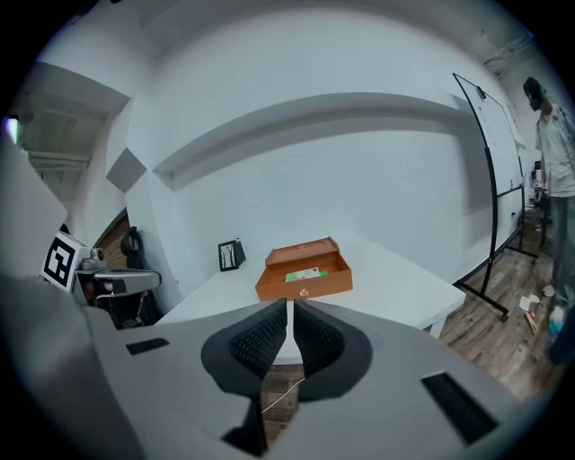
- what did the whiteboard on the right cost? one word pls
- Unknown
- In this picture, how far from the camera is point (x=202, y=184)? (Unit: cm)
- The camera is 82.3 cm from point (x=202, y=184).
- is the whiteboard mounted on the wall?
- No, it's on a free-standing black frame.
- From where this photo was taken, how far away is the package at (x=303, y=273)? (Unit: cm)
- 43.9 cm.
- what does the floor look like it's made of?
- Wood or wood-look planks
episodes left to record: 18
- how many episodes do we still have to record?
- 18 episodes
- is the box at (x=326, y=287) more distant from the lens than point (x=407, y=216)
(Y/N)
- N
